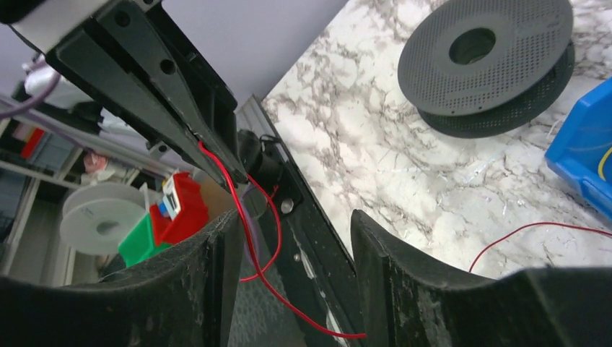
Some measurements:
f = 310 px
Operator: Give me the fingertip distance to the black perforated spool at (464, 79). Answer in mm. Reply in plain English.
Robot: My estimate: 335 mm.
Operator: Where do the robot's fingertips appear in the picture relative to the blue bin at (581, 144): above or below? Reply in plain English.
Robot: In the picture, the robot's fingertips are below the blue bin at (581, 144).
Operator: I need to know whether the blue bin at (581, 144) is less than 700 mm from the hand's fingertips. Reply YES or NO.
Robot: YES.
